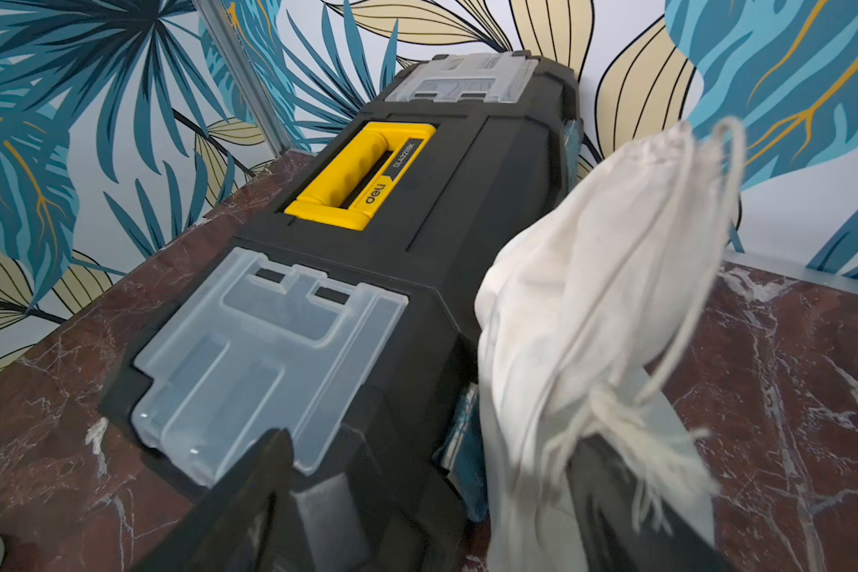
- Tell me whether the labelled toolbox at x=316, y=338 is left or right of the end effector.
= left
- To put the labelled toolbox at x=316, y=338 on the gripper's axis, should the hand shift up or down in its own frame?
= down
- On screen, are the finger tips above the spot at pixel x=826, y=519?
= yes
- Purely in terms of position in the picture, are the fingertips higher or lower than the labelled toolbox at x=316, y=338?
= lower
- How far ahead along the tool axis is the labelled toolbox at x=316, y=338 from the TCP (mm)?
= 78
